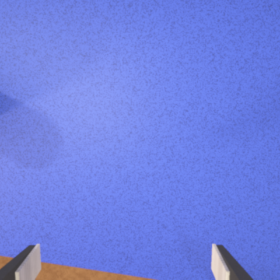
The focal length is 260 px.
depth to the surface at 230,37: 0.279 m
the surface at 143,58 depth from viewpoint: 0.281 m
distance from camera to the surface at 169,164: 0.299 m
depth to the surface at 197,19: 0.276 m
measured depth of the surface at 128,171: 0.300 m
camera depth of the surface at 10,28: 0.275 m
the surface at 58,201 depth: 0.303 m
distance the surface at 10,28 to the surface at 58,201: 0.196 m
